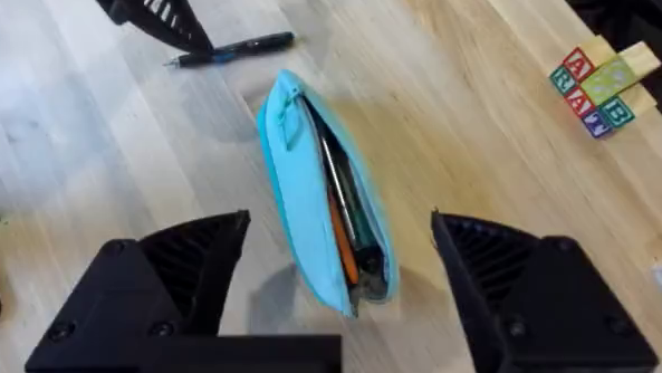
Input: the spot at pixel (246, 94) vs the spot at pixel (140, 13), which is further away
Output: the spot at pixel (246, 94)
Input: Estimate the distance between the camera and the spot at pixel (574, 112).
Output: 46.2 centimetres
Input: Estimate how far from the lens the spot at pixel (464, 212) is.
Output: 42.2 centimetres
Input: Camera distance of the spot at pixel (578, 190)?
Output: 43.7 centimetres
